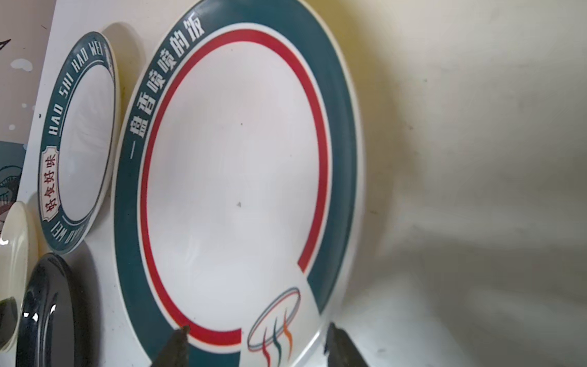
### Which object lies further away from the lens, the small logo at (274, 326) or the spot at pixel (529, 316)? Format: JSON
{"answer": "small logo at (274, 326)"}

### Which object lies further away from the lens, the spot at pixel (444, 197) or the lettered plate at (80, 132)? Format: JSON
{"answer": "lettered plate at (80, 132)"}

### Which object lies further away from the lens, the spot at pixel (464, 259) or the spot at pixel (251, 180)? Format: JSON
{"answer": "spot at pixel (251, 180)"}

